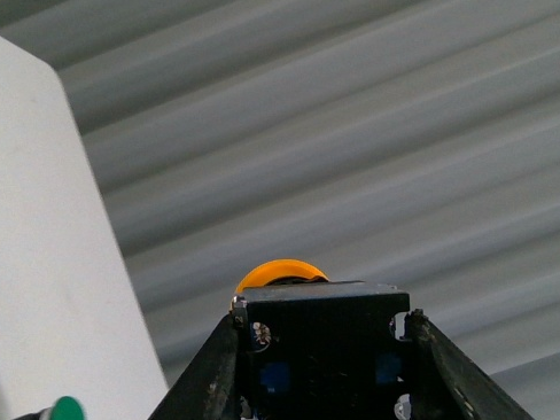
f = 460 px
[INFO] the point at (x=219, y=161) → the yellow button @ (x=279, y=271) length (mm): 770
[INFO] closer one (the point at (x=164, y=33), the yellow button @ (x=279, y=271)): yellow button @ (x=279, y=271)
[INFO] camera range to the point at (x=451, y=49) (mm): 899
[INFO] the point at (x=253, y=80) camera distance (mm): 894
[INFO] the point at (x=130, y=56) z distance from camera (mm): 899
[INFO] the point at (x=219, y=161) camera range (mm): 889
